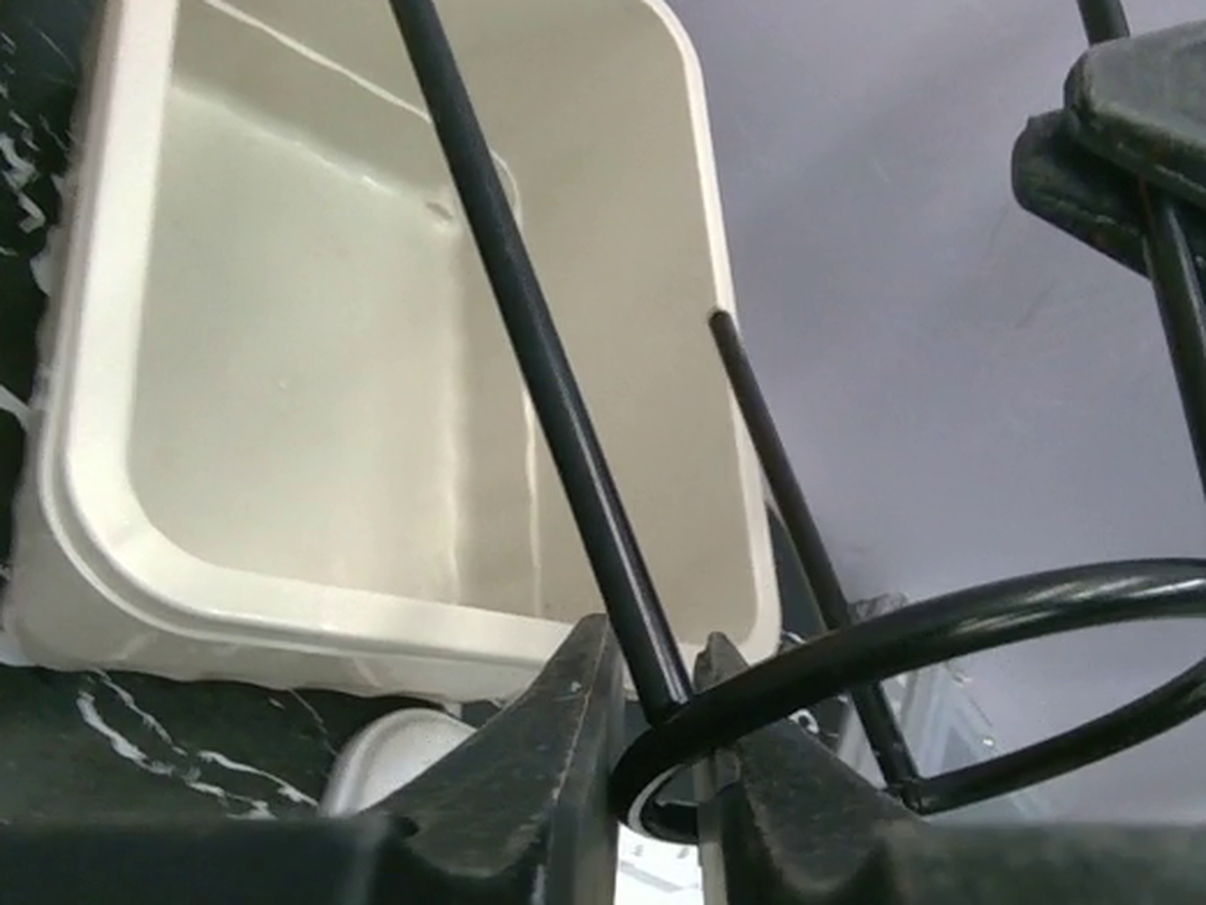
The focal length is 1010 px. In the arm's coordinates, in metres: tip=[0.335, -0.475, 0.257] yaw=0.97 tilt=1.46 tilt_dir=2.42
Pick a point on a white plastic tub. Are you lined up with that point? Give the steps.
White plastic tub: at (297, 526)
Where the gripper would land if lowered straight down: (85, 872)
Gap right in the picture ≈ 0.037 m
Gap up in the picture ≈ 0.131 m
Picture right, in the arm's axes = (cos(yaw), sin(yaw)) = (cos(0.97), sin(0.97)) = (0.565, 0.825)
Picture up, in the arm's axes = (-sin(yaw), cos(yaw)) = (-0.825, 0.565)
Move = gap right * picture right + gap up * picture up = 0.037 * (0.565, 0.825) + 0.131 * (-0.825, 0.565) = (-0.087, 0.105) m
Goal = tip + move = (0.335, -0.475) + (-0.087, 0.105) = (0.248, -0.370) m
Length of the move = sqrt((-0.087)^2 + 0.105^2) = 0.136 m
Lined up (within 0.02 m)? 0.136 >= 0.02, so no
